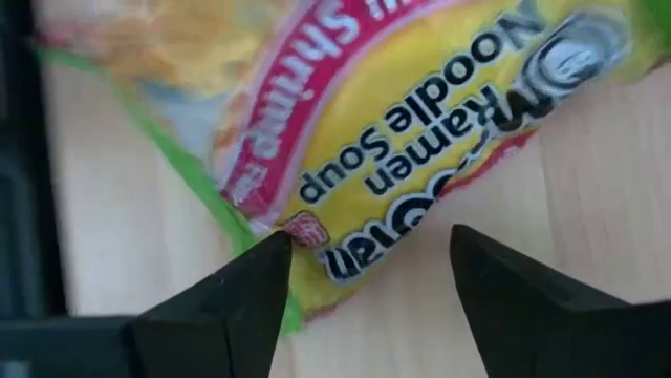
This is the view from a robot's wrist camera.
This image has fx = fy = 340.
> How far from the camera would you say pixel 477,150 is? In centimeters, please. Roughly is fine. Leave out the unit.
9
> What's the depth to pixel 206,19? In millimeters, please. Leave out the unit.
122
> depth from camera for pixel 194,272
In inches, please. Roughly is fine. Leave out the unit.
5
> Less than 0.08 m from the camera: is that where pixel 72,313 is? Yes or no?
no
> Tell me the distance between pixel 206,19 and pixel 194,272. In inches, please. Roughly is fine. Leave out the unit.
4
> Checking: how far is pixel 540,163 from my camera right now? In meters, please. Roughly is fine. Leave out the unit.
0.11
